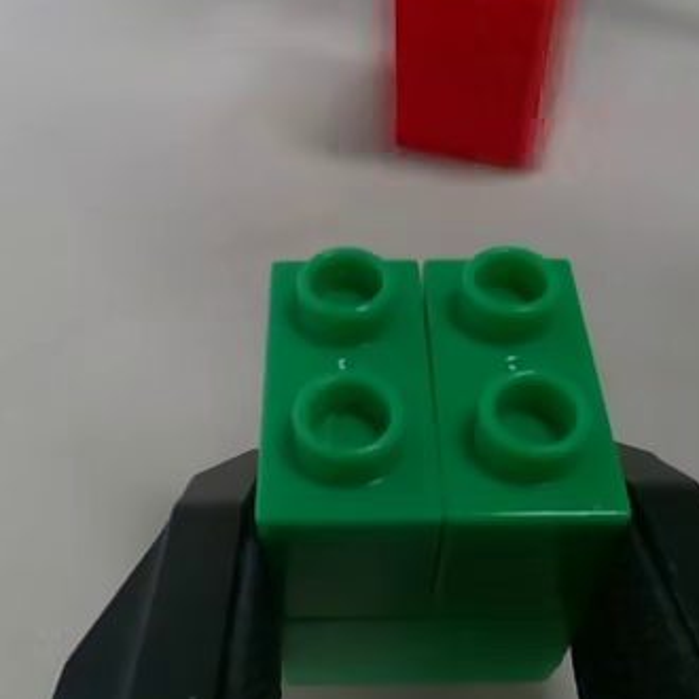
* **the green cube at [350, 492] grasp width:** 1.6 cm
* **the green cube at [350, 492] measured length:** 3.8 cm
